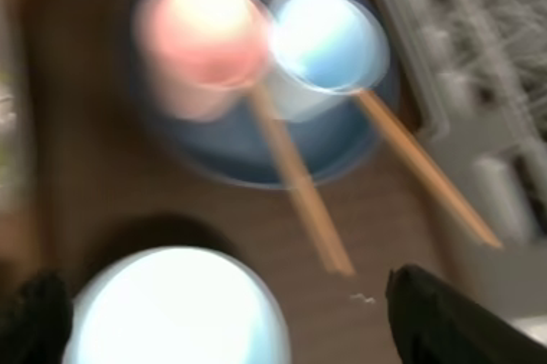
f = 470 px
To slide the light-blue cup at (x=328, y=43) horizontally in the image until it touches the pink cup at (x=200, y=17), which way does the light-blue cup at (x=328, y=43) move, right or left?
left
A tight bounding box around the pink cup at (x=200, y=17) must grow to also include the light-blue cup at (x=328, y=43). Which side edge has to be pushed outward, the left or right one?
right
